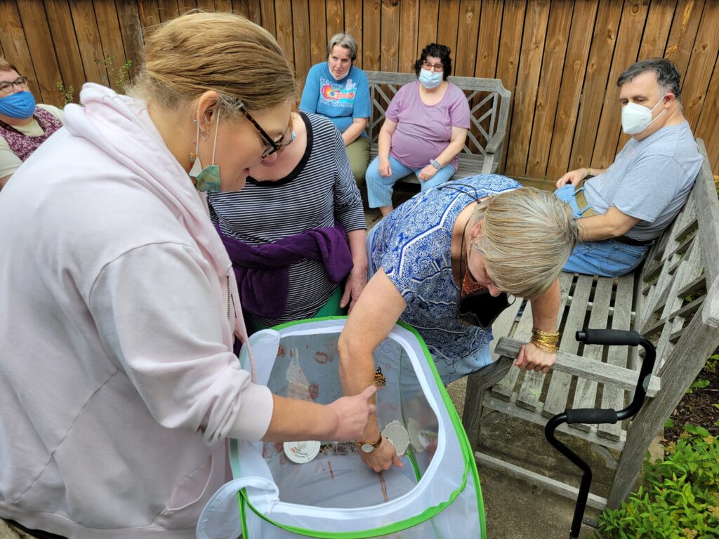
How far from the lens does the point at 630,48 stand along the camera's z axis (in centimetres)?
369

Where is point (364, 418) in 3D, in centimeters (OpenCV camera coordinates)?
(1, 35, 112)

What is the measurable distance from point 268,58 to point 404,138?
3.26 m

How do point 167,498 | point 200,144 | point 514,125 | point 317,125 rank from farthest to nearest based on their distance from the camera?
point 514,125, point 317,125, point 167,498, point 200,144

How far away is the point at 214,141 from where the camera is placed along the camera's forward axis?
0.92m

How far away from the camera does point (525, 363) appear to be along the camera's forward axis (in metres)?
1.69

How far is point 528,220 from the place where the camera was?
1.23 meters

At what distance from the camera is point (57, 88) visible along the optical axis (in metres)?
5.25

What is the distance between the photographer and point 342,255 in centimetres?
182

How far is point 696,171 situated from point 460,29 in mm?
2465

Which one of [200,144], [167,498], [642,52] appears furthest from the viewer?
[642,52]

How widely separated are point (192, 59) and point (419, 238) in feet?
2.61

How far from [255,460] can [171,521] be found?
0.27 m

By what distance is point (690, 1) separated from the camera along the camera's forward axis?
134 inches

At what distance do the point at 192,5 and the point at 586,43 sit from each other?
12.3 feet

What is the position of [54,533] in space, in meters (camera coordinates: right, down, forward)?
(-0.69, 0.60, 1.09)

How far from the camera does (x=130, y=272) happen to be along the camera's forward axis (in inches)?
28.8

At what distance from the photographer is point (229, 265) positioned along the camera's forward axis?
1044 mm

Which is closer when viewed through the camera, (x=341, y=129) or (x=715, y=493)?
(x=715, y=493)

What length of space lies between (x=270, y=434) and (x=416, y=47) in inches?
164

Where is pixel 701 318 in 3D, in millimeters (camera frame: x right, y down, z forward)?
(1022, 146, 1439)

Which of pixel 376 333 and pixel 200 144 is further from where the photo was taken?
pixel 376 333

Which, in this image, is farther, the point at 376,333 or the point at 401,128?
the point at 401,128
